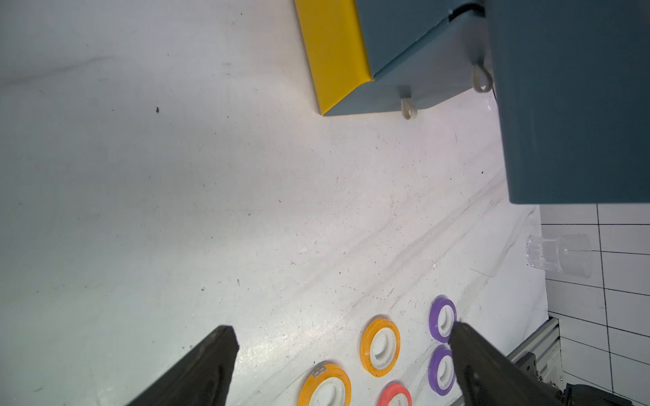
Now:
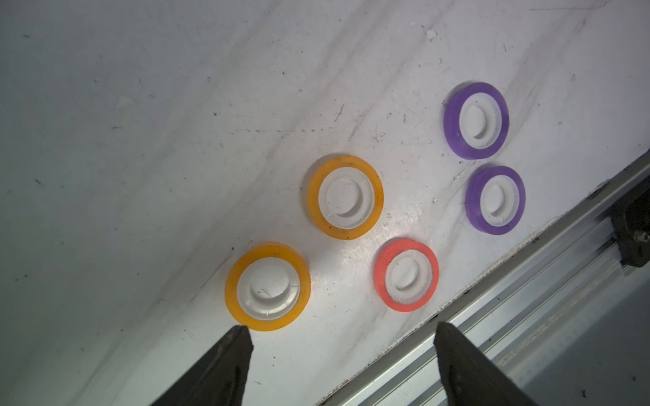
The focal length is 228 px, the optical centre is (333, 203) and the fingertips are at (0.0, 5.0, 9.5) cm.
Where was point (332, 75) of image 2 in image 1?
[393, 271]
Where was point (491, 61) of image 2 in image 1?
[453, 287]
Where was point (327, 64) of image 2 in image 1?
[393, 265]
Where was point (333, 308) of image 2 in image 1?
out of view
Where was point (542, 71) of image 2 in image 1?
[470, 300]
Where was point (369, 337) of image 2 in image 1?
out of view
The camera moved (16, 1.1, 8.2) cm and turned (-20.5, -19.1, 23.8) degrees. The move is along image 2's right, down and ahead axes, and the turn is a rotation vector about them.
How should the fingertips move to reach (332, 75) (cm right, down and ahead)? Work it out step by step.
Same point in image 1: (393, 271)
Lens distortion: small
Corrected for the turn = (393, 271) rotated by (20.5, 19.1, -23.8) degrees = (491, 142)
Shift in x = 491 - 332 = 159 px
Pixels from centre = 491 - 333 = 158 px
Depth = (focal length × move right - pixels from centre × move ahead) / shift = (228 × 16 - 158 × 8.2) / 159 = (3648 - 1295.6) / 159 = 2352.4 / 159 = 14.8 cm
Right of the camera ≈ -0.1 cm
Down from the camera ≈ -7.8 cm
From the fingertips = (right, down, depth) - fingertips = (-0.1, -7.8, 14.8) - (0.0, 5.0, 9.5) = (-0.1, -12.8, 5.3) cm
Between the fingers? no
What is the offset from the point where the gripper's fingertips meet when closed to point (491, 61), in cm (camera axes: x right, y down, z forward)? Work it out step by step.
Same point in image 1: (453, 287)
Lens distortion: small
Corrected for the turn = (453, 287) rotated by (20.5, 19.1, -23.8) degrees = (583, 127)
Shift in x = 583 - 491 = 92 px
Pixels from centre = 583 - 333 = 250 px
Depth = (focal length × move right - pixels from centre × move ahead) / shift = (228 × 16 - 250 × 8.2) / 92 = (3648 - 2050) / 92 = 1598 / 92 = 17.4 cm
Right of the camera ≈ 12.0 cm
Down from the camera ≈ -10.2 cm
From the fingertips = (right, down, depth) - fingertips = (12.0, -10.2, 17.4) - (0.0, 5.0, 9.5) = (12.0, -15.2, 7.9) cm
Between the fingers? no
